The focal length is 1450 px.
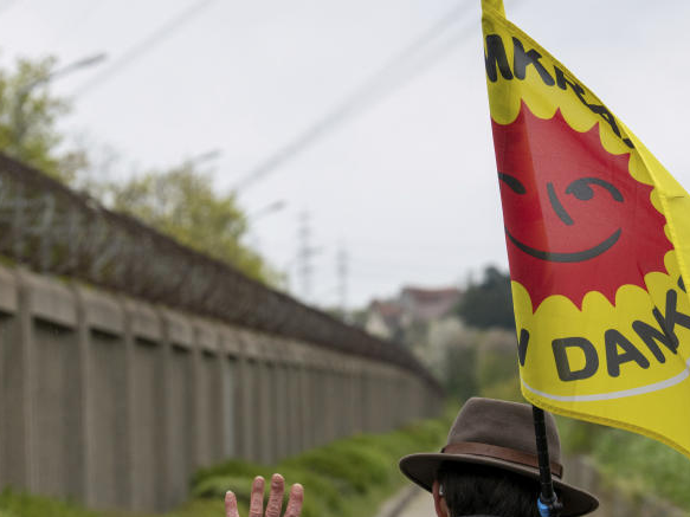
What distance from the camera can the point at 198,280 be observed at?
956 inches

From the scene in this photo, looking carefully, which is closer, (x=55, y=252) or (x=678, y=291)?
(x=678, y=291)

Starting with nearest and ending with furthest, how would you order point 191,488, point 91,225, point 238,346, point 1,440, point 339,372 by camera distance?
point 1,440
point 91,225
point 191,488
point 238,346
point 339,372

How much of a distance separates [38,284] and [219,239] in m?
42.6

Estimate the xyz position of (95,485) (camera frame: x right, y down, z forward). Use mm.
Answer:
(-3129, 2853, 18353)

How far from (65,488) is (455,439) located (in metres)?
14.0

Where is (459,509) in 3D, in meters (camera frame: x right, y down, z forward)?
(0.28, 0.61, 3.52)

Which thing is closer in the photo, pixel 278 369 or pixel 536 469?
pixel 536 469

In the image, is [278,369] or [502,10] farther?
[278,369]

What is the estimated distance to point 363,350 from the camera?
53689 millimetres

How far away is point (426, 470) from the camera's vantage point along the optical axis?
3.82 m

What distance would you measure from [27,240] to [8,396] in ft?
5.89

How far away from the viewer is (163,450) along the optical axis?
22.0 meters

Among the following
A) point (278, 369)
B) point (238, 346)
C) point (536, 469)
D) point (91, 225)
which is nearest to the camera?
point (536, 469)

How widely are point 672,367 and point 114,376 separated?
1655 cm

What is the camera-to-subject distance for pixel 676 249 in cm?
349

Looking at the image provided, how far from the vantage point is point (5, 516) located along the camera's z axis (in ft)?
37.0

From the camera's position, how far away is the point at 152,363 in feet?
72.0

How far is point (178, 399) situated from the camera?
23448 mm

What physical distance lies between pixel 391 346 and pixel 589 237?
61.6 m

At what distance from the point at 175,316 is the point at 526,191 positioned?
20.0m

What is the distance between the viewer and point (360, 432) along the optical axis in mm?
53869

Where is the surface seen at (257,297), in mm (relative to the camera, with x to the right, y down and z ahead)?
(-1863, 833, 30999)
